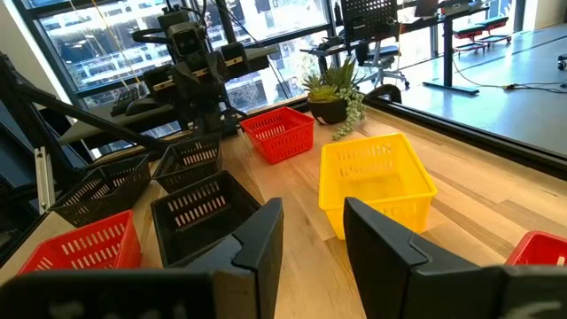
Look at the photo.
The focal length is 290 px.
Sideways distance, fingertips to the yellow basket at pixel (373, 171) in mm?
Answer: right: 111
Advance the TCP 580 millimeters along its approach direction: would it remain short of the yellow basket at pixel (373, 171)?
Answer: no
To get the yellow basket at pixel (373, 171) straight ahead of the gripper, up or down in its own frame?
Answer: down
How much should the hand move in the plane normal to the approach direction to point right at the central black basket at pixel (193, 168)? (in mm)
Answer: left: 164 and down: 120
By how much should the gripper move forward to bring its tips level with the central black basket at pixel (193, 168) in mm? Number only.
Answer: 335
